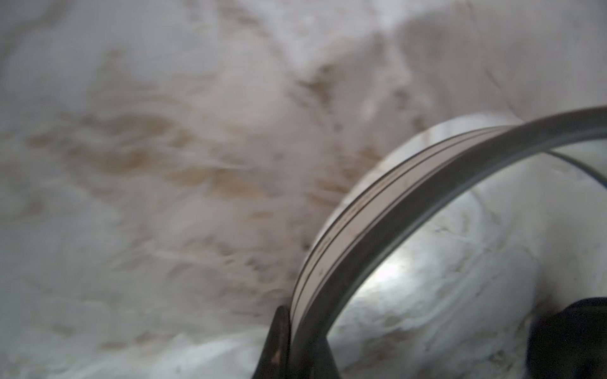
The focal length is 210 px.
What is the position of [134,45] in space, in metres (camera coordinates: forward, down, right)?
(0.068, -0.046, -0.052)

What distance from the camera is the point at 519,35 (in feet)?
0.289

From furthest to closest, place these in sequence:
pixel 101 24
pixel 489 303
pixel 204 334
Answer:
pixel 489 303 > pixel 204 334 > pixel 101 24

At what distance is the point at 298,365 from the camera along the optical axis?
0.205ft

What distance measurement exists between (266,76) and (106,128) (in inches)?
2.21

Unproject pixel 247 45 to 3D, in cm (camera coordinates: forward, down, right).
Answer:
(7.3, -4.9, -1.8)

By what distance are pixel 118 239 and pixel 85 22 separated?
66mm

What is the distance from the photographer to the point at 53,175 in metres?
0.071

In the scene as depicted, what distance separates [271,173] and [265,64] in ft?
0.118

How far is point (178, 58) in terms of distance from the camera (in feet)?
0.230

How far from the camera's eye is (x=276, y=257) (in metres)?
0.090

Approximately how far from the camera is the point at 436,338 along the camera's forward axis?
0.116 meters

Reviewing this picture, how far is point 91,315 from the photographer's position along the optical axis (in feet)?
0.271

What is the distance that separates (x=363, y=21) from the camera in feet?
0.253

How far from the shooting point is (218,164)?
79 mm

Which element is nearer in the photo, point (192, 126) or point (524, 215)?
point (192, 126)

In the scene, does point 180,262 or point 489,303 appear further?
point 489,303

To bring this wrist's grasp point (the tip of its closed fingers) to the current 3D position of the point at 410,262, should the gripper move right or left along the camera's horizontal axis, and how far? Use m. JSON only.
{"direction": "right", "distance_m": 0.054}

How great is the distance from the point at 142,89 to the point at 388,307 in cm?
13.2

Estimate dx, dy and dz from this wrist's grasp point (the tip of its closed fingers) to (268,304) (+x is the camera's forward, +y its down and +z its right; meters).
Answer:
(0.000, -0.007, -0.013)

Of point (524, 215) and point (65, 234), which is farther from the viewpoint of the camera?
point (524, 215)

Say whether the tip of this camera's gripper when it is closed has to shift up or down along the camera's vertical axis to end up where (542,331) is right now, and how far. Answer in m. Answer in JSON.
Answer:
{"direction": "down", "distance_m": 0.023}

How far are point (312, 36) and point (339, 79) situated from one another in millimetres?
16

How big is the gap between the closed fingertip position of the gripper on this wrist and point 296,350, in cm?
3.2

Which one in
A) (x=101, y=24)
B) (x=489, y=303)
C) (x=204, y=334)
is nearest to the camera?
(x=101, y=24)

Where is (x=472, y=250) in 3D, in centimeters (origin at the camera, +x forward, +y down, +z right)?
(10.7, 2.4, 8.7)
